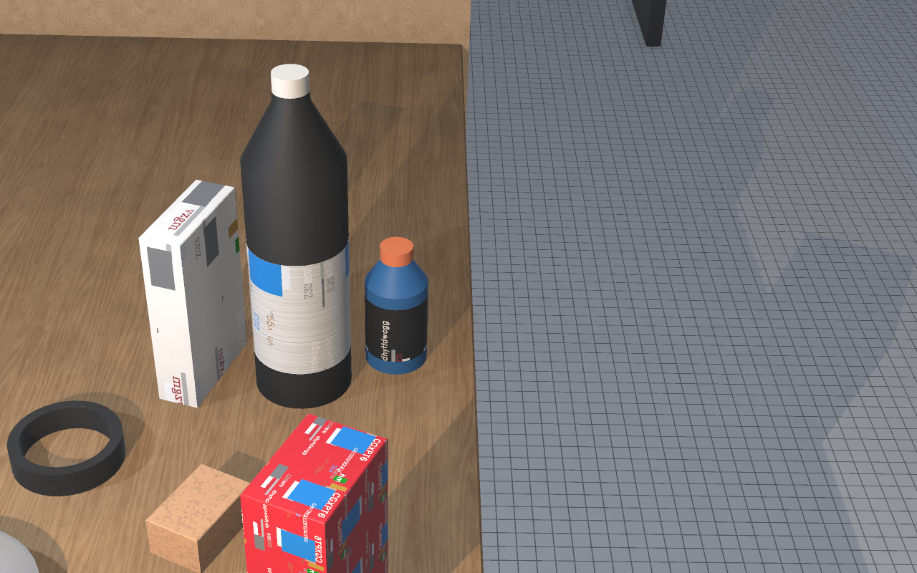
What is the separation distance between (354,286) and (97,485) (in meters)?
0.359

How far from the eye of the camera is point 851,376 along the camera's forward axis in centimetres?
224.5

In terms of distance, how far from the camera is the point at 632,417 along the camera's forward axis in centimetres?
213.7

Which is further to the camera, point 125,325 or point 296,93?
point 125,325

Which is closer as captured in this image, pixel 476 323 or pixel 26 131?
pixel 26 131

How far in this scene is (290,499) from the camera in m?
0.837

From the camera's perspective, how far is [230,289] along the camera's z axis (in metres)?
1.186

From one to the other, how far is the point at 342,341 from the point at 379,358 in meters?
0.064

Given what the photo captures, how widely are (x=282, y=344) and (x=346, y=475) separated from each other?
0.297 metres

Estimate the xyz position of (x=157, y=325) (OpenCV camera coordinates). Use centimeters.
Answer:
(-26.0, 3.4, 112.8)

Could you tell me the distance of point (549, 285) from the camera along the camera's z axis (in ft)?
8.017

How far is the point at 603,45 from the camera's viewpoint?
3.342m

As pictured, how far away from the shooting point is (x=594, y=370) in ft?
7.337

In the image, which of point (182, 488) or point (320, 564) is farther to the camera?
point (182, 488)

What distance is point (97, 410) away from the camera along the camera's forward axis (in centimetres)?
112.6

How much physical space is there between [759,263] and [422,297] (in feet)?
4.858

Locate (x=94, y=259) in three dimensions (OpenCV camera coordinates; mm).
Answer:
(-380, -28, 1360)
